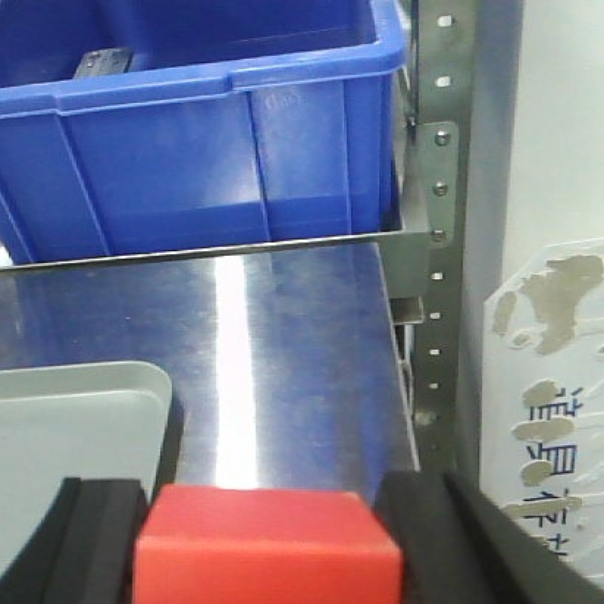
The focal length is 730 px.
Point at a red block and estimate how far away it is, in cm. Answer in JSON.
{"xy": [268, 588], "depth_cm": 8.3}
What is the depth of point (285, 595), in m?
0.083
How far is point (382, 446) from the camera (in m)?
0.387
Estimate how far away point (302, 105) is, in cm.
50.1
